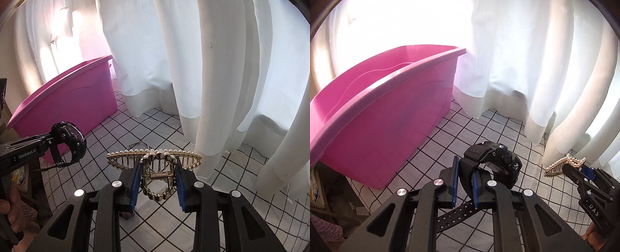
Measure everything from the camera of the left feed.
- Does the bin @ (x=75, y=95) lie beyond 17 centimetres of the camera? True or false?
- true
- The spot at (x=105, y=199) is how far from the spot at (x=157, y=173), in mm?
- approx. 60 millimetres
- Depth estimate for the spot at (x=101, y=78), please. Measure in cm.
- approx. 30.3 centimetres
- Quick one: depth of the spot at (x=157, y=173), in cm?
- approx. 11.1 centimetres
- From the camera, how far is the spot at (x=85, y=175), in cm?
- approx. 23.6 centimetres
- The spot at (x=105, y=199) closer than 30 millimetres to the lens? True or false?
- false
